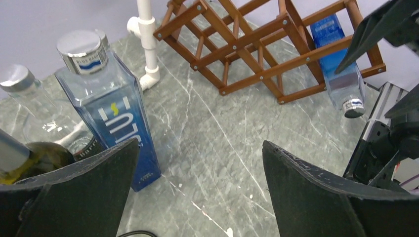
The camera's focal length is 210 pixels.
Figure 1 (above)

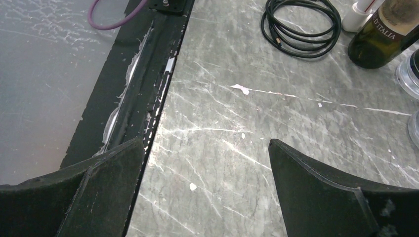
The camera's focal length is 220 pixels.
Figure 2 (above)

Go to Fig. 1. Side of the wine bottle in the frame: left.
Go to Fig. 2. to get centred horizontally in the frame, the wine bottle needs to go left.
